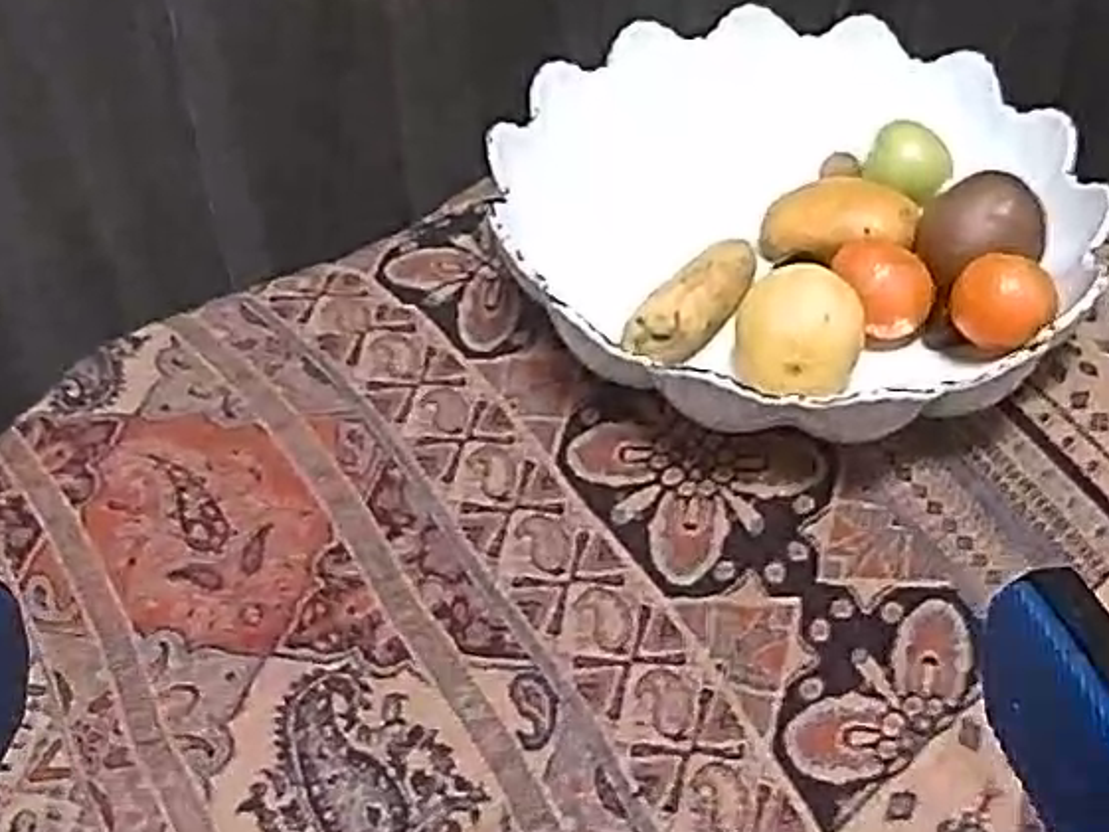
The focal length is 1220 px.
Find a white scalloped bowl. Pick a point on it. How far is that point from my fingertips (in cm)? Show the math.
Where the fingertips would meet: at (502, 554), depth: about 13.1 cm
White scalloped bowl: at (643, 157), depth: about 60.4 cm
Ahead = object depth - fingertip depth = 60.4 - 13.1 = 47.3 cm
Right of the fingertips: about 6.9 cm
Down from the fingertips: about -7.4 cm
Total distance = sqrt(ahead^2 + right^2 + down^2) = sqrt(47.3^2 + 6.9^2 + (-7.4)^2) = 48.4 cm
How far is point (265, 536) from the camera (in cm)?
46.3
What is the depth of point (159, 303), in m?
0.638
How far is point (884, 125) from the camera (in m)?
0.612
